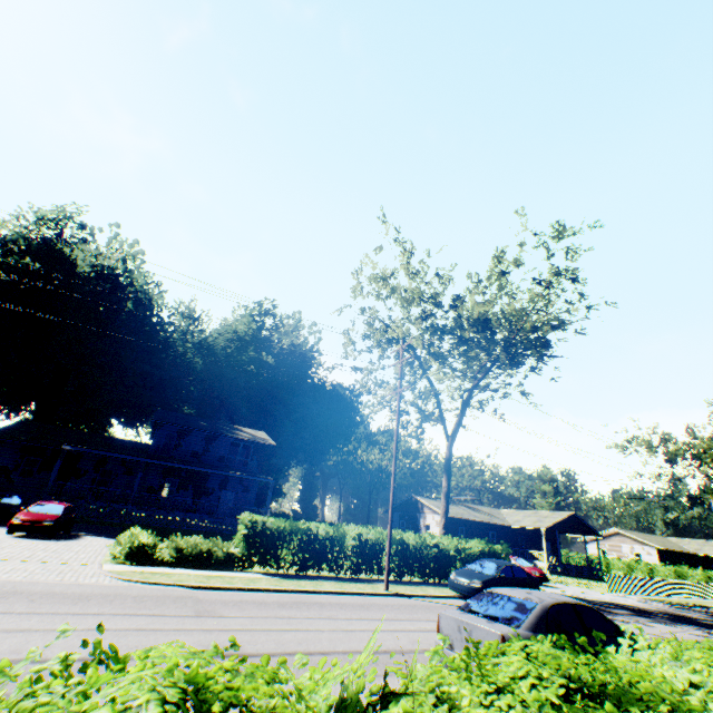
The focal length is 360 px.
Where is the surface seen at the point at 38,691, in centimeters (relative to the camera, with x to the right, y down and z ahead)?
(-113, 119, 127)

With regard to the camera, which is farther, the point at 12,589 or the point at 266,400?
the point at 266,400

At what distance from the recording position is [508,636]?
18.9 ft

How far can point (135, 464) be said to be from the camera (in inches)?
1203

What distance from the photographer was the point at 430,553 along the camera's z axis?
2039 cm

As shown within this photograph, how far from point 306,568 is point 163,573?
6310 mm

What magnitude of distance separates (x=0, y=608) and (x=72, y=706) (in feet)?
32.2

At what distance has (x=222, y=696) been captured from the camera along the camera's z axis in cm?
153

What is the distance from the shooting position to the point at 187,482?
32.0 metres

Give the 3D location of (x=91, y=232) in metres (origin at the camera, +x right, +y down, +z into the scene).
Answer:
(-33.61, -15.78, 45.28)

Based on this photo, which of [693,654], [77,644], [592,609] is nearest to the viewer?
[693,654]

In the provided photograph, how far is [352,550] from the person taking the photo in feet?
59.3

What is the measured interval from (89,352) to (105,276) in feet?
32.1

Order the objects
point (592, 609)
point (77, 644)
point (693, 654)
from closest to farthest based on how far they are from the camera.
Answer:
point (693, 654) → point (77, 644) → point (592, 609)

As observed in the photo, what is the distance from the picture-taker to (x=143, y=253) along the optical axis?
45.1m

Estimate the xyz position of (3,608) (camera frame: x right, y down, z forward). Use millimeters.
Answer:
(-7375, 5278, 7457)

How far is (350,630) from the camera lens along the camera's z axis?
29.9ft

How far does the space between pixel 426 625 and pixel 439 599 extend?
17.4 ft

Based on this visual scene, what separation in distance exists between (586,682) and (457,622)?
16.3ft

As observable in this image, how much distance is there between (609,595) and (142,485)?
36.5m

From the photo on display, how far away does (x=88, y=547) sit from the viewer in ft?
55.6

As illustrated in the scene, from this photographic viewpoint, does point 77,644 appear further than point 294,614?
No

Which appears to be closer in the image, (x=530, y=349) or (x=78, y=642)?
(x=78, y=642)
